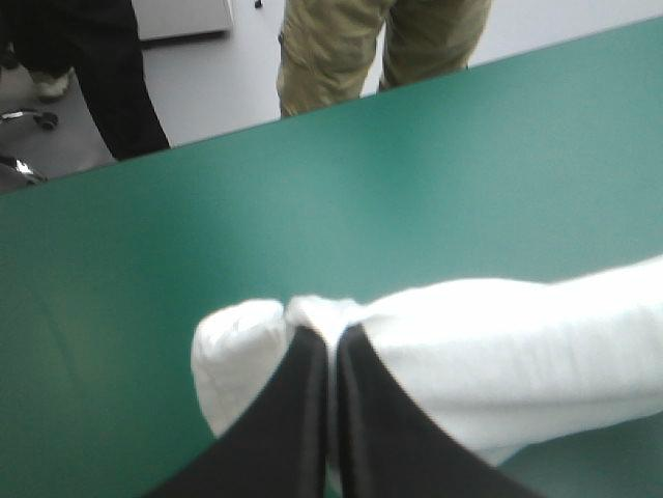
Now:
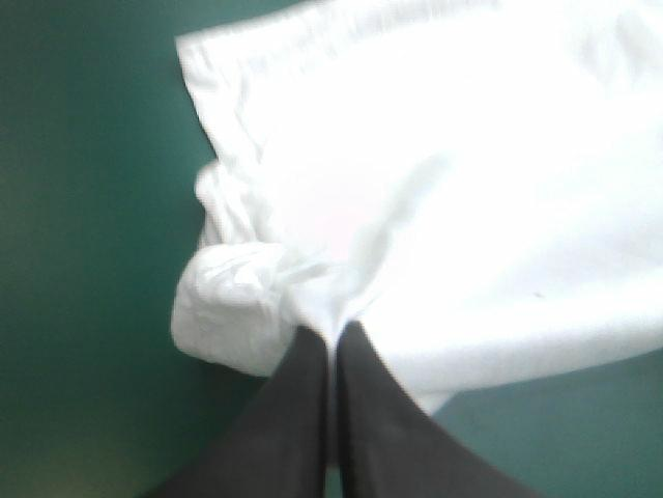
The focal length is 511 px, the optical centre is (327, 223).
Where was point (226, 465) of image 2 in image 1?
on the gripper
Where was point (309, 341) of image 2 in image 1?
on the gripper
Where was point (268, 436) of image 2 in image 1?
on the gripper
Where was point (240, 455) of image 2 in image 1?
on the gripper
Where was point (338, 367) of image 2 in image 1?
on the gripper
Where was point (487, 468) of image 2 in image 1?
on the gripper
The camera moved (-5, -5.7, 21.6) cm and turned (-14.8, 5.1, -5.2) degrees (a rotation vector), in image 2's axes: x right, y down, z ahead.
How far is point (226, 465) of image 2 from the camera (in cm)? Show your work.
Match in image 1: it moves with the camera, so can't triangulate
Depth by eye ≈ 6.5 cm
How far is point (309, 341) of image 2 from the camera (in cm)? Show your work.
Match in image 1: it moves with the camera, so can't triangulate
Depth by eye ≈ 10.3 cm
